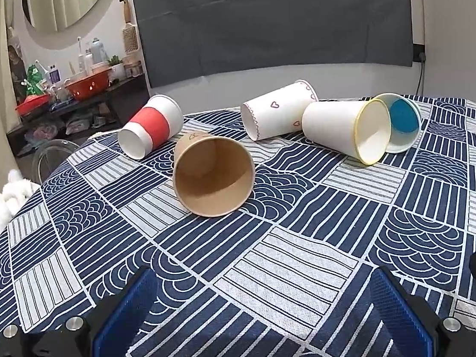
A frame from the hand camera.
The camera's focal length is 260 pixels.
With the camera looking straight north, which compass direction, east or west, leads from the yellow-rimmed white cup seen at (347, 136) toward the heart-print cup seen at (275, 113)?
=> west
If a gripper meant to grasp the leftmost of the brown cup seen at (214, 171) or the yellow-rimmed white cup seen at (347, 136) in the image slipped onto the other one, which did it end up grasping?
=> the yellow-rimmed white cup
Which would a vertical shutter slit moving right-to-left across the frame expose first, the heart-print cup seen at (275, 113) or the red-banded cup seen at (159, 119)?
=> the heart-print cup
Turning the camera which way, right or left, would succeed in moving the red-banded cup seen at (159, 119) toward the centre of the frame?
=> left
